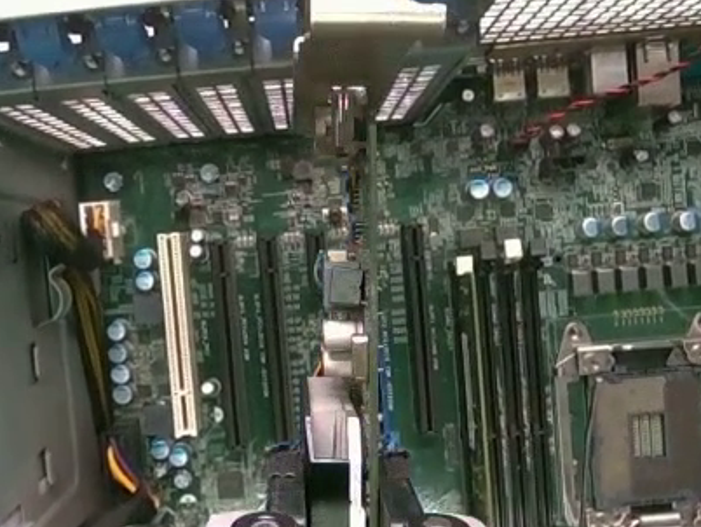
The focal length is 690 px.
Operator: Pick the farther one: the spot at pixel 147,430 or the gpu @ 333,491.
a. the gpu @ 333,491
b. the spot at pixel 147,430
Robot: b
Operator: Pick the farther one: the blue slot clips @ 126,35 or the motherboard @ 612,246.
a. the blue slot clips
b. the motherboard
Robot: b
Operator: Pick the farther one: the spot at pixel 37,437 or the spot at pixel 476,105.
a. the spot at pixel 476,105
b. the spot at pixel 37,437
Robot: a
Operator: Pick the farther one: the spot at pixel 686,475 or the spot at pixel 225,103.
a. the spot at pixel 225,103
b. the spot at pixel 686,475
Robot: b
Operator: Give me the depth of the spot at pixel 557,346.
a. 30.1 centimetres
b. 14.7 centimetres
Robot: a
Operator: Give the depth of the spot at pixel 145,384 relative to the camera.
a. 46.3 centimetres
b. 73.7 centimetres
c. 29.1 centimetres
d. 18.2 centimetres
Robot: c
